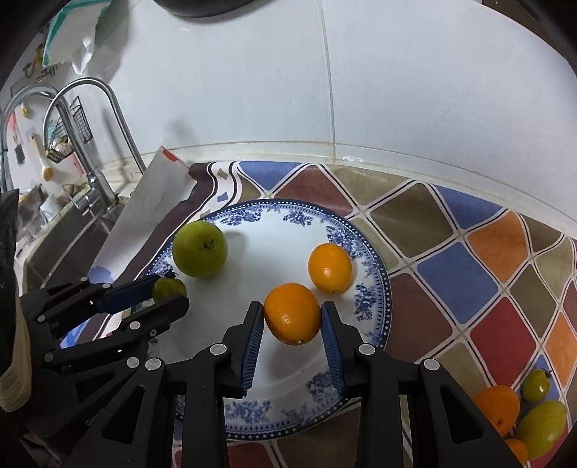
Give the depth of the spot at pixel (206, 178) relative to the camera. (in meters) 0.282 meters
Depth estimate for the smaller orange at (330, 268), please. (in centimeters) 15.1 centimeters
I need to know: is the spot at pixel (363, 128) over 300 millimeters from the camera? no
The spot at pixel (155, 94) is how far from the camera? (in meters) 0.234 meters
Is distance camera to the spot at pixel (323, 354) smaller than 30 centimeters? yes
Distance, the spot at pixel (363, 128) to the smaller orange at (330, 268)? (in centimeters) 14.4 centimeters
